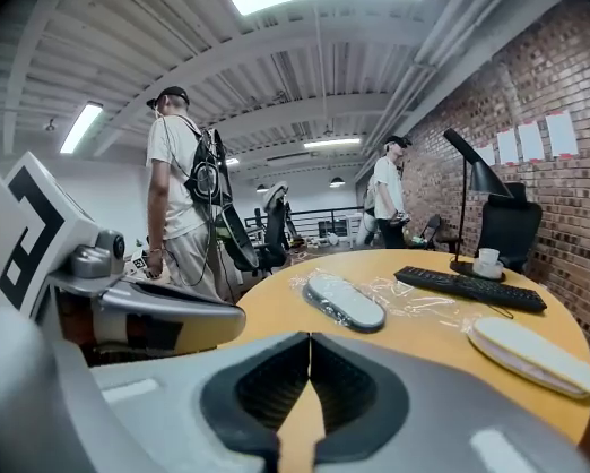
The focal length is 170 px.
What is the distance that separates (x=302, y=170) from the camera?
16.342 feet

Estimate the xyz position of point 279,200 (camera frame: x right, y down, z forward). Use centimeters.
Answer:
(-17.2, -39.8, 189.7)

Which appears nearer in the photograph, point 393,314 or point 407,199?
point 393,314

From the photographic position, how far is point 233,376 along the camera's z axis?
0.177 feet

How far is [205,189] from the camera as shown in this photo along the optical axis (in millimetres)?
895

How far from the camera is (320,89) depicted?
7.923 ft

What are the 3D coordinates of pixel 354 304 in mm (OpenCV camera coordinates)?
(135, 156, 356)

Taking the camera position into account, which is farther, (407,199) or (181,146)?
(407,199)

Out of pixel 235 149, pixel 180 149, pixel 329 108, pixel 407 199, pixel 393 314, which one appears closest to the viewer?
pixel 393 314

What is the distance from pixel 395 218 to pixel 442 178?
4.375 ft

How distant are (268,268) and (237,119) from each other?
2936mm

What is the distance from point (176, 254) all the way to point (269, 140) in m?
4.253

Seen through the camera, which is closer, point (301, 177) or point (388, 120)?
point (388, 120)

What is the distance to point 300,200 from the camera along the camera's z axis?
5090 mm

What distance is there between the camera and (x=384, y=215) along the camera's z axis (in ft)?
5.099

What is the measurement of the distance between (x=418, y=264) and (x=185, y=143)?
129.9 centimetres

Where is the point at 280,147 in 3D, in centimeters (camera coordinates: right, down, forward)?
(-42.2, -249.1, 455.3)

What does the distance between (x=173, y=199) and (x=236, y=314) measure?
0.952 meters

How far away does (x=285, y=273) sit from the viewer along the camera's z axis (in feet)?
2.358

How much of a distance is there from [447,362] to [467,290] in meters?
0.241

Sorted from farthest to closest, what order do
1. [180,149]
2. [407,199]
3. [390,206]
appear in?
[407,199], [390,206], [180,149]

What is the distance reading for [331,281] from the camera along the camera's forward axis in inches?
19.02

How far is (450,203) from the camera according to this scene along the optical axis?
173.9 centimetres
